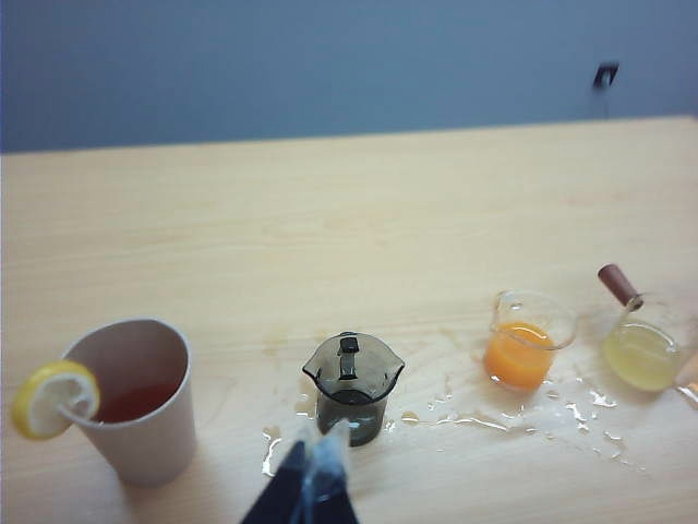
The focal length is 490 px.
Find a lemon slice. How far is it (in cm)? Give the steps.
Pixel: (53, 399)
Endpoints: (37, 370), (68, 426)
Apparent size = √((68 − 37)² + (426 − 370)²) = 64 px
Real size ≈ 3.4 cm
Depth = focal length × real size / apparent size = 490 × 3.4 / 64 = 26.0 cm
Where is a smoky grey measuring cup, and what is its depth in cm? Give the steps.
Pixel: (351, 384)
Endpoints: (332, 426), (365, 334)
Apparent size = √((365 − 332)² + (426 − 334)²) = 98 px
Real size ≈ 7.1 cm
Depth = focal length × real size / apparent size = 490 × 7.1 / 98 = 35.5 cm
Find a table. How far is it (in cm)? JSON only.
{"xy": [328, 241], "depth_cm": 52.4}
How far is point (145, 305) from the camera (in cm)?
44.1
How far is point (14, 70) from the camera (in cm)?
102.7
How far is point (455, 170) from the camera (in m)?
0.65
